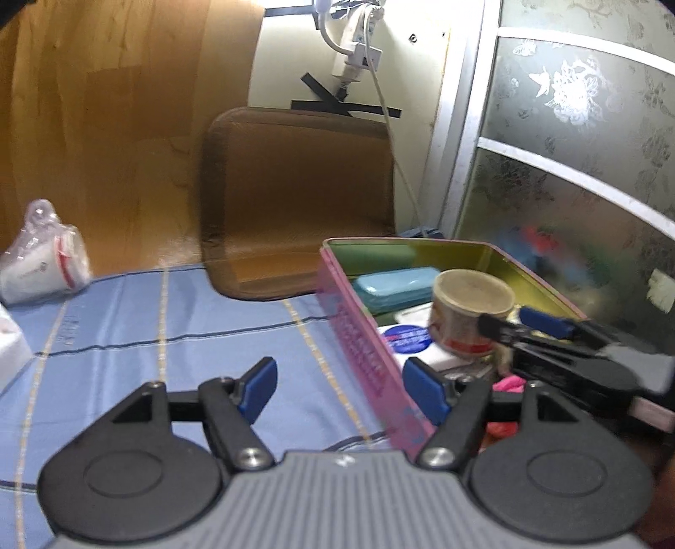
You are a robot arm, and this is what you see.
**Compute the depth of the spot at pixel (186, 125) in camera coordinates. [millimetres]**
Roughly 401 mm.

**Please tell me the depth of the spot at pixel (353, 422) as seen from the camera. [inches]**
Estimated at 10 in.

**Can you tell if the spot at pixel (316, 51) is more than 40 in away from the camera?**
No.

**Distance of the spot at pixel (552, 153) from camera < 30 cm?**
No.

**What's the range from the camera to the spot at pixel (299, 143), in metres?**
It's roughly 0.48 m from the lens.

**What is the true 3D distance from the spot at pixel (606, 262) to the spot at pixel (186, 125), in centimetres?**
My estimate is 74 cm.

